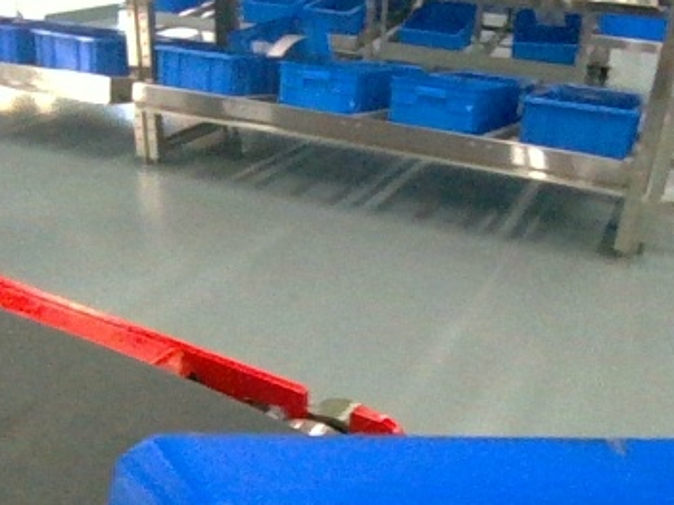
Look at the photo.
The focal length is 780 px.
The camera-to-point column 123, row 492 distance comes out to 8.0 cm.
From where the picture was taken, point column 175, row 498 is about 7.2 cm away.
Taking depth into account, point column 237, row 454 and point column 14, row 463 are 38.1 cm apart.
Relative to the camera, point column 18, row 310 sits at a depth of 58.5 cm.
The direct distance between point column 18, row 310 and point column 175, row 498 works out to 56.0 cm.
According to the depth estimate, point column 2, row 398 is 46.5 cm from the camera.
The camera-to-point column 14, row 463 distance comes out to 41.1 cm.
